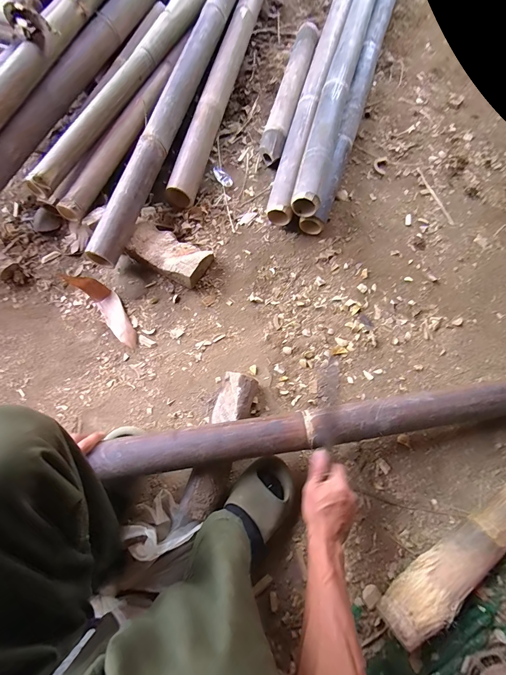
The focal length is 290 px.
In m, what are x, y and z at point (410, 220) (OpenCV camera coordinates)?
(0.414, -0.307, 0.756)

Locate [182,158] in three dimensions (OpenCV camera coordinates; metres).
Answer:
(-0.169, -0.431, 0.692)

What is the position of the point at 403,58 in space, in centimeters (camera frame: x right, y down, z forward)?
(49.0, -91.0, 93.7)

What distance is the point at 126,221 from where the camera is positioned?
62.7 centimetres

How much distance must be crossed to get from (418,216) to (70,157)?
0.860 metres

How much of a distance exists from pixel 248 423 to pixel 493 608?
0.539m

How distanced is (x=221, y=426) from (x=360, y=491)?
32.0 centimetres

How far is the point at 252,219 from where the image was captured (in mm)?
743

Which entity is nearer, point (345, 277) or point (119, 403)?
point (119, 403)

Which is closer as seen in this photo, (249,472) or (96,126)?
(249,472)

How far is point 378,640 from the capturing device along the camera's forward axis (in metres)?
0.510

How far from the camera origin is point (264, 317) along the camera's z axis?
2.234ft

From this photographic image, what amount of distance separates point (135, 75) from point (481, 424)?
3.801ft

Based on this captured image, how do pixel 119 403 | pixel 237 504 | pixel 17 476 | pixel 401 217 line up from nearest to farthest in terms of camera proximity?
pixel 17 476 < pixel 237 504 < pixel 119 403 < pixel 401 217

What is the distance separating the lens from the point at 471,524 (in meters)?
0.527

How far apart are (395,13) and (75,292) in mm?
1382

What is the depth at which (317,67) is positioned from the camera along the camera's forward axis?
2.647 feet

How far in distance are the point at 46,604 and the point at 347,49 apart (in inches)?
49.00

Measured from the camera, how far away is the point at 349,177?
790 millimetres

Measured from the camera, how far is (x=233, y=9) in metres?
0.853

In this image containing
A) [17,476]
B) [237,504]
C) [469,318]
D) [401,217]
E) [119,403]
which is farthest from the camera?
[401,217]

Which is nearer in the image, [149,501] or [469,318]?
[149,501]

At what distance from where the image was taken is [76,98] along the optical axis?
2.527 ft
